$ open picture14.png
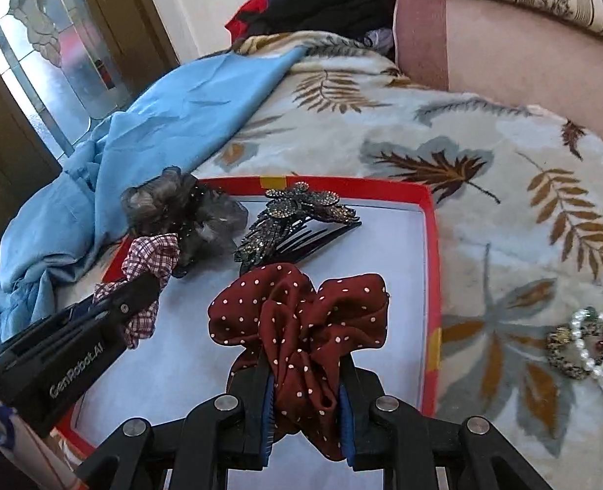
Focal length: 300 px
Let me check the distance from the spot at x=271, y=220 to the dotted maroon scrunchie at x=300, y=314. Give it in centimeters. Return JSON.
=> {"answer_cm": 12}
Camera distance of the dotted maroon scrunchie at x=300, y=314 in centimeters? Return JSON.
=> {"answer_cm": 10}
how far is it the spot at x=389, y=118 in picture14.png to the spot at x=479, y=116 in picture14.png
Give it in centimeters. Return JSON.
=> {"answer_cm": 13}
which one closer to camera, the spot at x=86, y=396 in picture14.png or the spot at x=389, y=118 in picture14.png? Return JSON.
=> {"answer": "spot at x=86, y=396 in picture14.png"}
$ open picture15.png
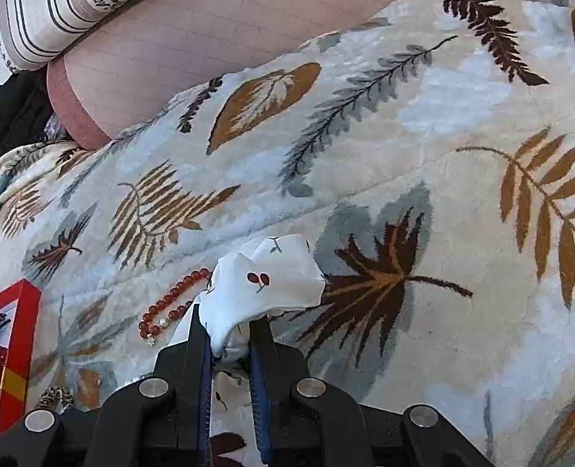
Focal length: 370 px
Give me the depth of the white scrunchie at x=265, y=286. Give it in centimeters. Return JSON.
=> {"answer_cm": 10}
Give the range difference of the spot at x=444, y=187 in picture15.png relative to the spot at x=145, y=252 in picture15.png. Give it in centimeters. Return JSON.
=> {"answer_cm": -9}
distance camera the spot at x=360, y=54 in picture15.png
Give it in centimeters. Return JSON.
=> {"answer_cm": 38}
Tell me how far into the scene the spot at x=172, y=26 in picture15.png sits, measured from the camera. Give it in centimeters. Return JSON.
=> {"answer_cm": 48}
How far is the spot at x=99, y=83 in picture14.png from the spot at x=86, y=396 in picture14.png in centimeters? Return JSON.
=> {"answer_cm": 100}
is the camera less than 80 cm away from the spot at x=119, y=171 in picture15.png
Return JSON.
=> {"answer": true}
